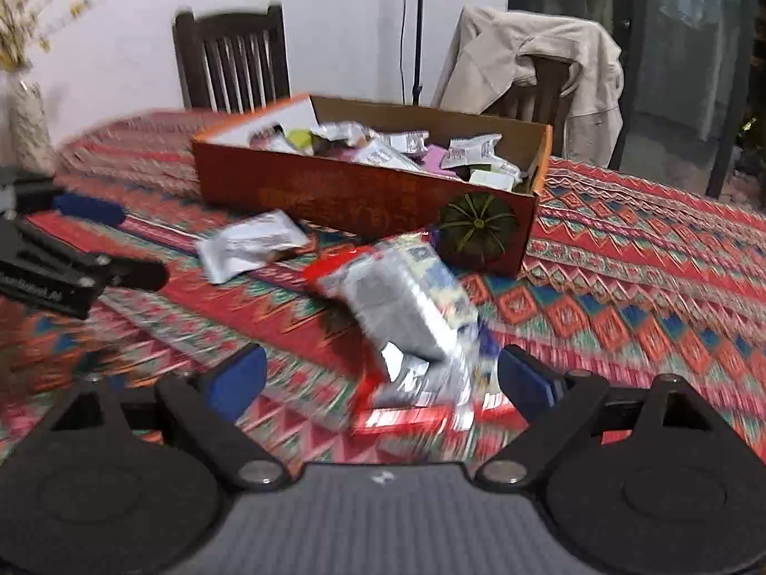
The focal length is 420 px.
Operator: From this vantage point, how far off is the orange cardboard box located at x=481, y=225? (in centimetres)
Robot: 29.2 cm
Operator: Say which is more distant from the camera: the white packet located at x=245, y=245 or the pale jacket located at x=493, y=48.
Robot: the pale jacket
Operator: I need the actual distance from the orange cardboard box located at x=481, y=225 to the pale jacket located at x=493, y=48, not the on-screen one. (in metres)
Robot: 0.982 m
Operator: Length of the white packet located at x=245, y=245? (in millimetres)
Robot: 82 mm
